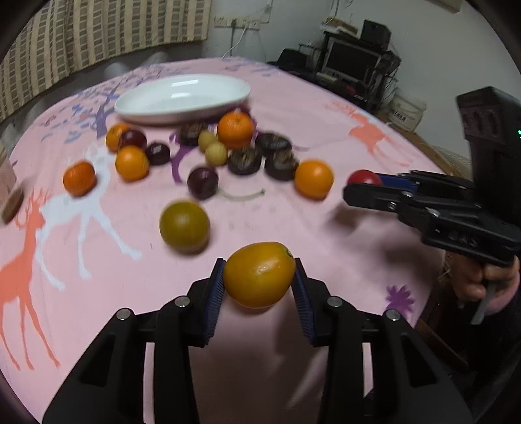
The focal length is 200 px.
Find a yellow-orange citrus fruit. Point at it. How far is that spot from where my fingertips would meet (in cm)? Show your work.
Where the fingertips would meet: pixel (257, 267), depth ~ 13.1 cm
Yellow-orange citrus fruit: pixel (259, 274), depth ~ 9.8 cm
Ahead = object depth - fingertip depth = 9.8 - 13.1 = -3.3 cm
Right of the fingertips ~ 0.1 cm
Down from the fingertips ~ -0.5 cm
Total distance = sqrt(ahead**2 + right**2 + down**2) = sqrt((-3.3)**2 + 0.1**2 + (-0.5)**2) = 3.3 cm
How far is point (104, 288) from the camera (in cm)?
11.2
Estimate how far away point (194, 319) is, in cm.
6.8
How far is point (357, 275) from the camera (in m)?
0.139
